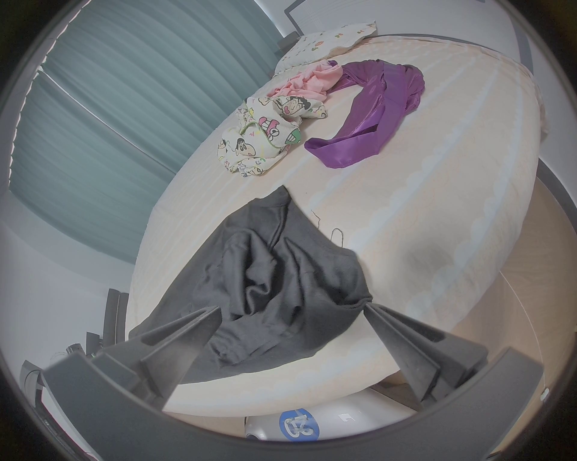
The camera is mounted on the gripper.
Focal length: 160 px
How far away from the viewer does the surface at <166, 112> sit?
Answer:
37.1 inches
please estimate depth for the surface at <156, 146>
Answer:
42.6 inches
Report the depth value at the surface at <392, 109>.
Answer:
5.6 inches
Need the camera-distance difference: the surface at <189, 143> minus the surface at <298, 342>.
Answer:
44.0 inches
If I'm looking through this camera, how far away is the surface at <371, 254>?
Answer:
5.0 inches
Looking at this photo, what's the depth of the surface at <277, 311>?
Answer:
4.9 inches
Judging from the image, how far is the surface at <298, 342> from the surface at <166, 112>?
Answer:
69.8 inches
